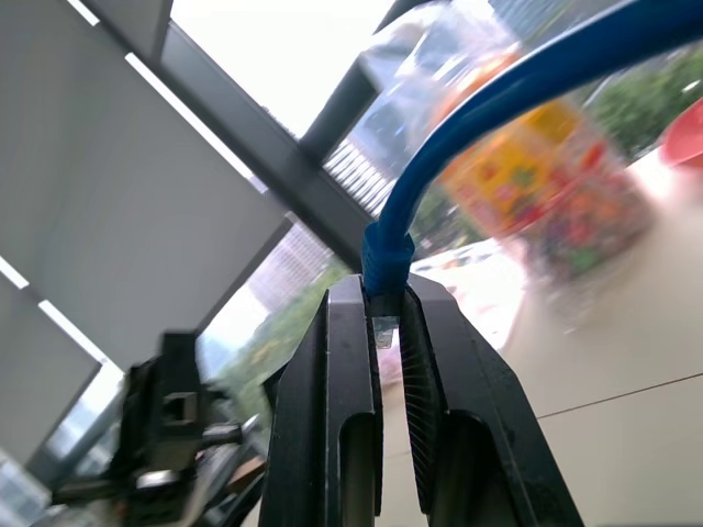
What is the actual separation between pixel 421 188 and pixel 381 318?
0.113 ft

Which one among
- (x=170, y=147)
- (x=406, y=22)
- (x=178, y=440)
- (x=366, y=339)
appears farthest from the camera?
(x=170, y=147)

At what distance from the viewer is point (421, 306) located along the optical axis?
80mm

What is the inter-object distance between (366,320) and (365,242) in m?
0.019

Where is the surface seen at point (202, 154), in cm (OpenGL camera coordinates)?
(-41.1, 30.9, -124.1)

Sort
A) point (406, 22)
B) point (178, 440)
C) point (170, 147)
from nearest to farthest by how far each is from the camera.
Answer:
1. point (178, 440)
2. point (406, 22)
3. point (170, 147)

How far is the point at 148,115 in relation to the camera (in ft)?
4.060

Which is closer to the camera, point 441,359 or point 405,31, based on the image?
point 441,359

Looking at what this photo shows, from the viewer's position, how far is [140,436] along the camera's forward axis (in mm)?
212

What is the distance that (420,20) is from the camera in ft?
1.254

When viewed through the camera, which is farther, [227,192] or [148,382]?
[227,192]

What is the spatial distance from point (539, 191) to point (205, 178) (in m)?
1.066

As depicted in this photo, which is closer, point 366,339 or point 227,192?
point 366,339

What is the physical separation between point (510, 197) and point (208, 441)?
12.75 inches

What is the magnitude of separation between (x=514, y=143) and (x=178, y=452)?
35.0cm

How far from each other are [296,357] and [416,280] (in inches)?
1.26

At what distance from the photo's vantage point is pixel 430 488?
0.068m

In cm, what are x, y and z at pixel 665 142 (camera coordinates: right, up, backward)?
(30.4, 11.4, -41.0)

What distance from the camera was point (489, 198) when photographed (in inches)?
16.34

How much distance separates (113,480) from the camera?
0.221 meters

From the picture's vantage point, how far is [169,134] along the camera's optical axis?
4.082 feet

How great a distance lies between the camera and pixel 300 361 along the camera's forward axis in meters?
0.072

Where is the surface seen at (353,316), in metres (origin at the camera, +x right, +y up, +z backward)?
(0.001, -0.010, -0.079)
